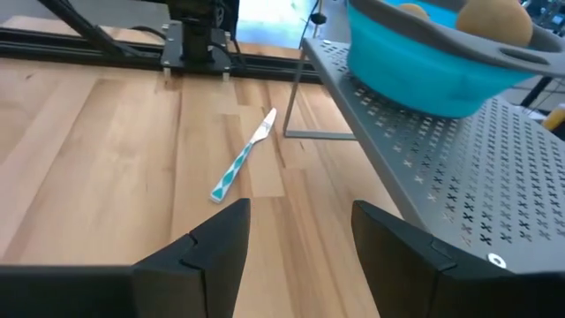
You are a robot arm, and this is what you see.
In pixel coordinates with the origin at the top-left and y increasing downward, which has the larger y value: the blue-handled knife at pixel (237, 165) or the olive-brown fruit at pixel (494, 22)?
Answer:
the blue-handled knife
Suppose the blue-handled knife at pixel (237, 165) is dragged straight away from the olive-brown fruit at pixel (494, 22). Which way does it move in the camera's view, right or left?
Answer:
left
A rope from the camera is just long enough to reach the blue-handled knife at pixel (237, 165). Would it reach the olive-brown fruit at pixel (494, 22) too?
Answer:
yes
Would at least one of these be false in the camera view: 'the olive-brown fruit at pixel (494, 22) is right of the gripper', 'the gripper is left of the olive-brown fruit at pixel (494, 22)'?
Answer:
no
